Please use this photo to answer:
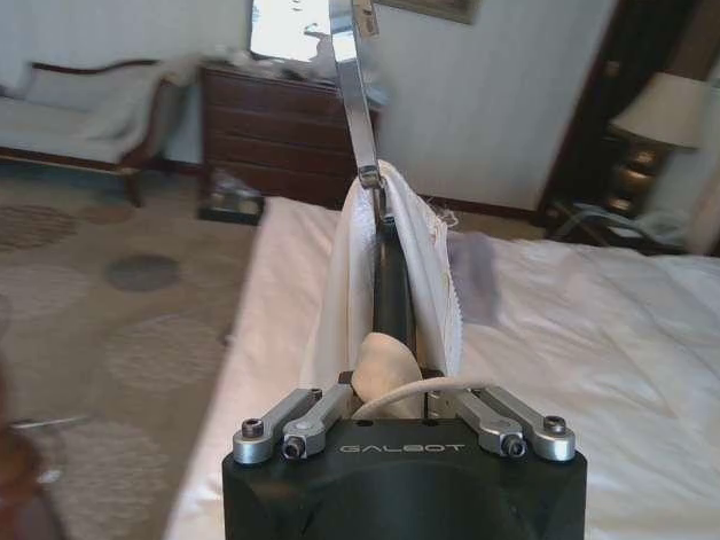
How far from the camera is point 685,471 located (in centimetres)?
91.4

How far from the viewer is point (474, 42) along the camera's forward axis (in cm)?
312.7

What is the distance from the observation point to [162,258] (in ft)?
7.782

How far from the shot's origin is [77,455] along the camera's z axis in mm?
1352

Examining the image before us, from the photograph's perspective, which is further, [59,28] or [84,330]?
[59,28]

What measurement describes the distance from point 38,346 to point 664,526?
1.979 metres

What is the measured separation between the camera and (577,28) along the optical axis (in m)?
3.129

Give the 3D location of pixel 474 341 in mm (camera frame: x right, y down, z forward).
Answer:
(295, 184, 1168)

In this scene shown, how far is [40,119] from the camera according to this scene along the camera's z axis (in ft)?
8.959

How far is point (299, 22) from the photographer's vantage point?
9.654ft

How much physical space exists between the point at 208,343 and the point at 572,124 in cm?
301.6

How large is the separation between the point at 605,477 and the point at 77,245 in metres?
2.467

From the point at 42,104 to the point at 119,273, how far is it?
1634mm

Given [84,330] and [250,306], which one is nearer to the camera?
[250,306]

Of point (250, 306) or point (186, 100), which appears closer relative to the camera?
point (250, 306)

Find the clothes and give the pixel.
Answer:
(420, 283)

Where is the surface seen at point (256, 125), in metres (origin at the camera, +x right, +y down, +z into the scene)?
(-0.653, -0.907, 2.861)

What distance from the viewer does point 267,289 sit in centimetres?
121.4
